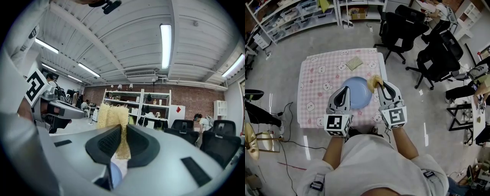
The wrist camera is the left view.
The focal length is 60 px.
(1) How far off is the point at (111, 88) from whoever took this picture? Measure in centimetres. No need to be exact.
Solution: 378
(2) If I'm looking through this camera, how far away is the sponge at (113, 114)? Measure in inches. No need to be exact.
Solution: 4
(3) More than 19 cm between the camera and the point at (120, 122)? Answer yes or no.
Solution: No
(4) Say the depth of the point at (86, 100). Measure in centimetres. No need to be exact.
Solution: 358
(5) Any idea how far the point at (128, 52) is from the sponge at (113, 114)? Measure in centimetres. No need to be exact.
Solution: 204
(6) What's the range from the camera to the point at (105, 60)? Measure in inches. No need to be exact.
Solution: 82
